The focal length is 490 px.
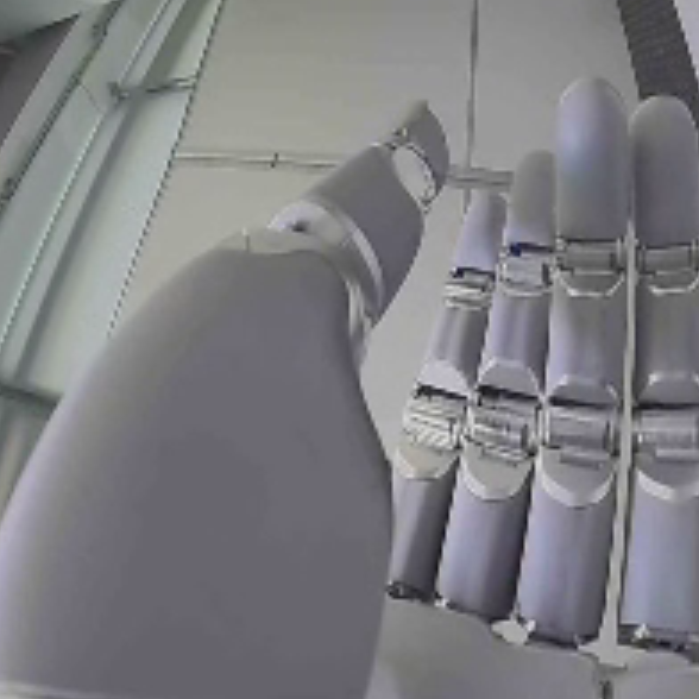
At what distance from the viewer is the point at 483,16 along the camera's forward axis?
1.225 meters

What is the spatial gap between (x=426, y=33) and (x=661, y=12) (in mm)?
1107

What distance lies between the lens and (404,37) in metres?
1.262

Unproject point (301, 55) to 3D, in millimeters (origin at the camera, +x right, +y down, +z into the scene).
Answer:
(-143, -699, 1332)

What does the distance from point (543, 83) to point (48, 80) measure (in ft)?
6.099

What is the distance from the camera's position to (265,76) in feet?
4.397

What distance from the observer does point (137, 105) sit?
6.484ft

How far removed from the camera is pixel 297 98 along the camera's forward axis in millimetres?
1283

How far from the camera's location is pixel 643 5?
1.002ft

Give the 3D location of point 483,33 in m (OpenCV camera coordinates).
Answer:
(0.375, -0.699, 1.205)

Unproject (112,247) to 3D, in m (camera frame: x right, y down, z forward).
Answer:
(-0.871, -0.293, 1.639)

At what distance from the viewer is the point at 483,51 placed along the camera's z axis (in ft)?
3.897

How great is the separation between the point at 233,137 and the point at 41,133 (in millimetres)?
1033

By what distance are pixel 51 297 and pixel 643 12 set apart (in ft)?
6.199

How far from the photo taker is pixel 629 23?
1.139ft

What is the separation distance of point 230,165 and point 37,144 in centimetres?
105.0

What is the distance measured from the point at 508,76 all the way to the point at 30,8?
1745 millimetres

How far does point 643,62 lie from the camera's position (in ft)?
1.058
